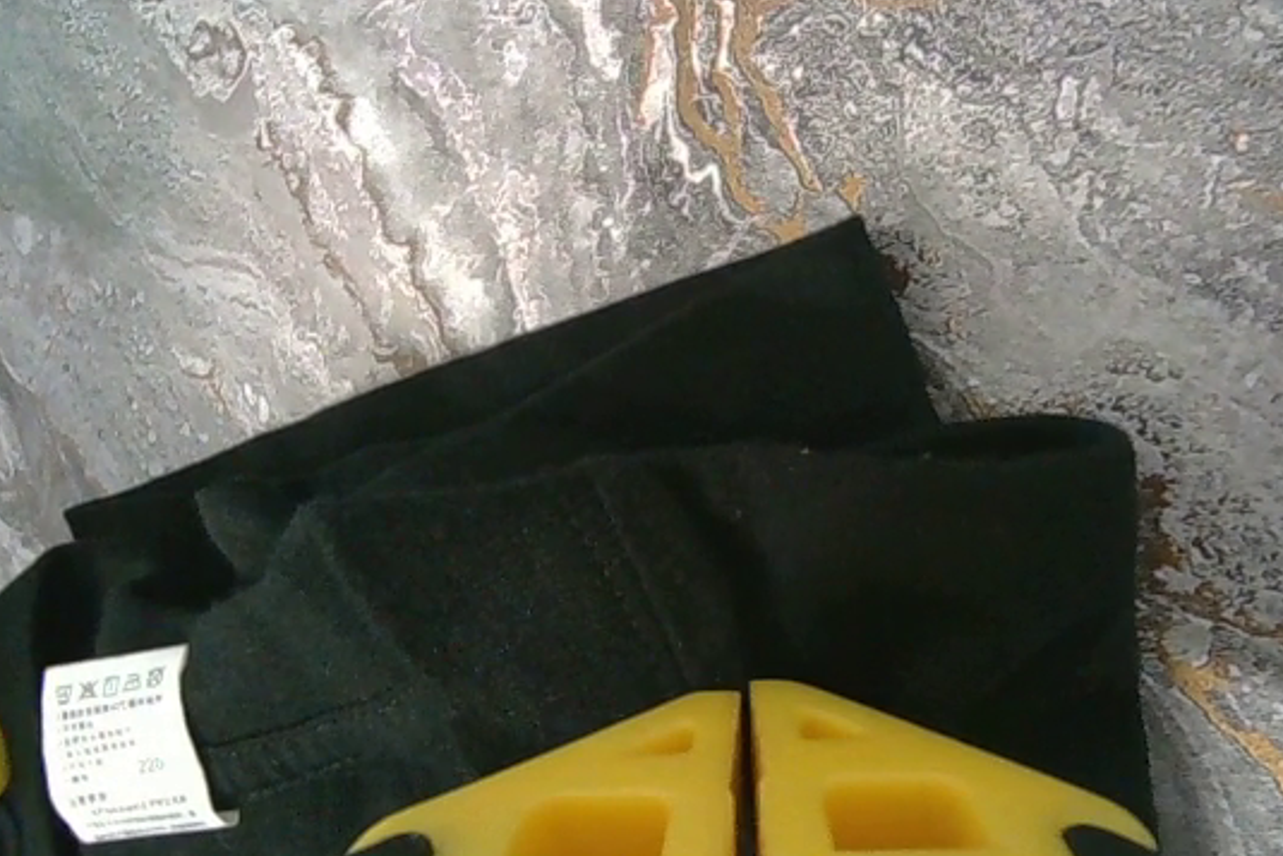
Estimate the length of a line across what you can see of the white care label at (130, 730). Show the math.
Real size ≈ 2.6 cm
Opposite edges: (118, 657), (147, 835)
Apparent size = √((147 − 118)² + (835 − 657)²) = 180 px
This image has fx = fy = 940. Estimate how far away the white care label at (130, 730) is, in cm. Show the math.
Distance = focal length × real size ÷ apparent size = 940 × 2.6 ÷ 180 = 13.6 cm
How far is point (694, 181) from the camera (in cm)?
13.6
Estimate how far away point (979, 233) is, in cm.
11.5
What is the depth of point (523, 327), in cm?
15.3
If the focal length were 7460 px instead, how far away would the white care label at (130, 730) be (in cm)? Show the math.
Distance = focal length × real size ÷ apparent size = 7460 × 2.6 ÷ 180 = 107.8 cm
